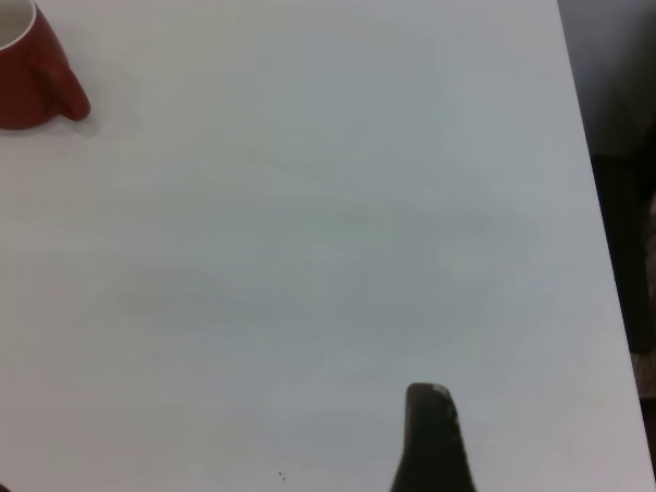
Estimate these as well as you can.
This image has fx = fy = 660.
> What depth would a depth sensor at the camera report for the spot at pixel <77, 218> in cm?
Roughly 53.1 centimetres from the viewpoint.
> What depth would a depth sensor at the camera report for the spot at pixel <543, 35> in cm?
Roughly 65.8 centimetres from the viewpoint.
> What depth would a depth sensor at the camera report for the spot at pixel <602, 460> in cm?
Roughly 45.6 centimetres from the viewpoint.
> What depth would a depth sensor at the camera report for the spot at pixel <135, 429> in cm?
Roughly 45.1 centimetres from the viewpoint.
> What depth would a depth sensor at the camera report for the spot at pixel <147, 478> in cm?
Roughly 43.7 centimetres from the viewpoint.
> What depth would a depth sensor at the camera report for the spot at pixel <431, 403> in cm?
Roughly 11.6 centimetres from the viewpoint.
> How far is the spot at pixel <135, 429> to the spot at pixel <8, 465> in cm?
Around 8.3 centimetres.
